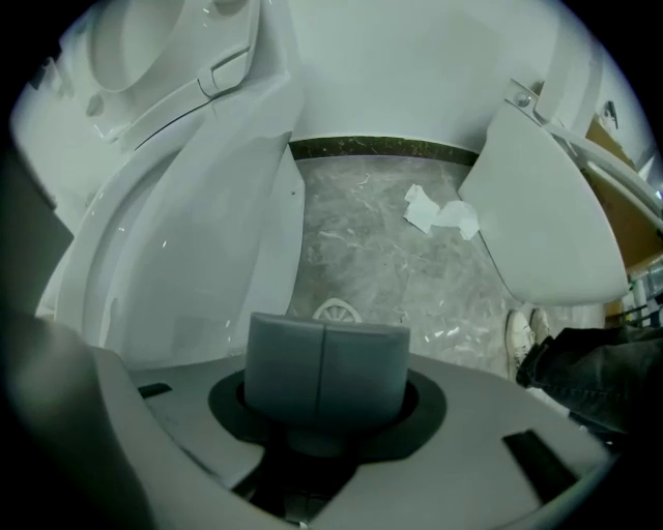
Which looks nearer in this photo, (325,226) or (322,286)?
(322,286)

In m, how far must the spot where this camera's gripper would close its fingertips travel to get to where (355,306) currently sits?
0.309

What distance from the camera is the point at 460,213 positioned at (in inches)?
17.05

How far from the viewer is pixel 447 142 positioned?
1.718 feet

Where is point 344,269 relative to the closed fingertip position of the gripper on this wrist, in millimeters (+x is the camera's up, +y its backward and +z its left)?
(38, -331, -45)

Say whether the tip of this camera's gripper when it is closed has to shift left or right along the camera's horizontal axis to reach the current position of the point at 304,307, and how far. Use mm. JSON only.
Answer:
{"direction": "left", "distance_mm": 66}

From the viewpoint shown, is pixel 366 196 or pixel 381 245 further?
pixel 366 196

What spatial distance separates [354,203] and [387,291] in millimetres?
314

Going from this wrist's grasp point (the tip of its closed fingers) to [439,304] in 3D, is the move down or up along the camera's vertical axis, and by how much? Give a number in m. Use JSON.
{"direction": "down", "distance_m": 0.064}

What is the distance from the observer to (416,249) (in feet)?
1.473

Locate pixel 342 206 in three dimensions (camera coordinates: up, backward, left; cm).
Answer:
(19.9, -51.4, -3.8)

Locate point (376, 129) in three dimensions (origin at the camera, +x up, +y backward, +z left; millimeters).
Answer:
(555, -511, -187)

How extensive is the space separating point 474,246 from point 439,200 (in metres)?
0.223

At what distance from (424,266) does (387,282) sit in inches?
5.12

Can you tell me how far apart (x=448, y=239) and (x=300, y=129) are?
0.689 metres

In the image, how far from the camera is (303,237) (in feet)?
1.572

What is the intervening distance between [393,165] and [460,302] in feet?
1.967

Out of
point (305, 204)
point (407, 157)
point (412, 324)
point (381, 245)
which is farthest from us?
point (407, 157)

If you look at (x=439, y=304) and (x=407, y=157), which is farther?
(x=407, y=157)

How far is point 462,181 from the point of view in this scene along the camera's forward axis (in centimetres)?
55.8

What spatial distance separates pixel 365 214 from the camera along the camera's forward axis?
498 mm

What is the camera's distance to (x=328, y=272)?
0.437m

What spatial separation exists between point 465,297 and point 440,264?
0.133 m

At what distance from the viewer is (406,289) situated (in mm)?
410

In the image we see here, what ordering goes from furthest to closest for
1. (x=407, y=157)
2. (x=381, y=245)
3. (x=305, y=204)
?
(x=407, y=157)
(x=305, y=204)
(x=381, y=245)

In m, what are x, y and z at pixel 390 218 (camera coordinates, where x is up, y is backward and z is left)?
(0.152, -0.490, -0.196)

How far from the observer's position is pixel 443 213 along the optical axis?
0.464 m
